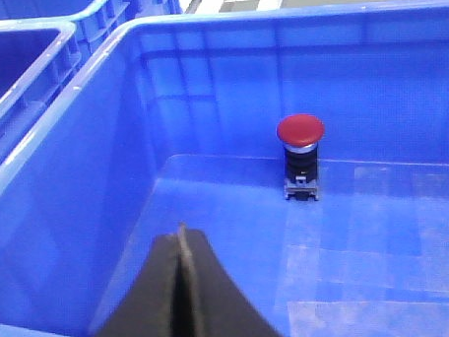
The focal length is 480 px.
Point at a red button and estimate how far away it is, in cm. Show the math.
Location: (298, 130)
Edges: (277, 131), (324, 131)
Apparent span = 324 − 277 = 47 px
Actual span ≈ 3.9 cm
Depth = focal length × actual span ÷ apparent span = 480 × 3.9 ÷ 47 = 39.8 cm
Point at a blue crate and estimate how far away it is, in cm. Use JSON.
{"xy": [1, 73], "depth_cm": 54.1}
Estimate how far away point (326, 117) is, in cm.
45.6
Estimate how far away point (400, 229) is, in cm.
40.9
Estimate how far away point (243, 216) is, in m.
0.454
